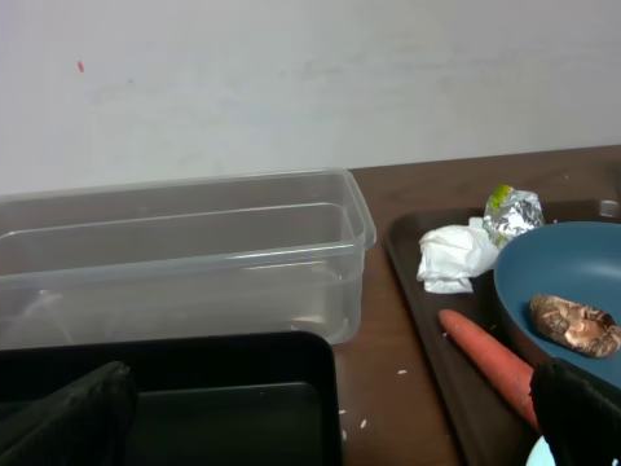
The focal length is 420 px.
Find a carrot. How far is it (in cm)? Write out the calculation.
Position in the image: (503, 368)
Opposite edges: (485, 374), (510, 352)
Span in pixels = √((510 - 485)² + (374 - 352)²) = 33 px
Actual span ≈ 2.3 cm
Depth = focal length · actual span / span in pixels = 420 · 2.3 / 33 = 29.3 cm
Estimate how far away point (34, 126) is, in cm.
53.2
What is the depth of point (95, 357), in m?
0.279
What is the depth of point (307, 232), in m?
0.401
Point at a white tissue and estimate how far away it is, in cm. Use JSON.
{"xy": [459, 253], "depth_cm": 39.8}
